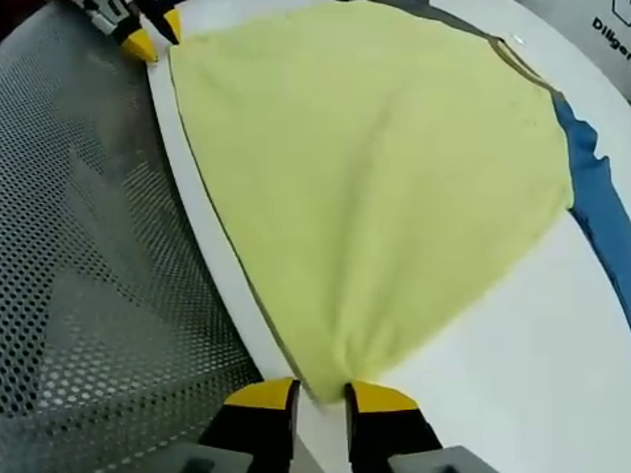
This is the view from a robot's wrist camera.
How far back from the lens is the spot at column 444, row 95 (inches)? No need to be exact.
Looks like 8 inches.
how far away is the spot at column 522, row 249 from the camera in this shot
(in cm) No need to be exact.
Somewhere near 14 centimetres.
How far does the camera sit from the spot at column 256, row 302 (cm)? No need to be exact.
I'd estimate 13 centimetres.
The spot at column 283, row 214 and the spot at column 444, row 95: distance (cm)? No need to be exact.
About 17 centimetres.
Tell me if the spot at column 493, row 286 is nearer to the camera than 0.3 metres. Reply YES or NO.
YES
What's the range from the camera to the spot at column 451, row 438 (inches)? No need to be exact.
That's 4 inches.
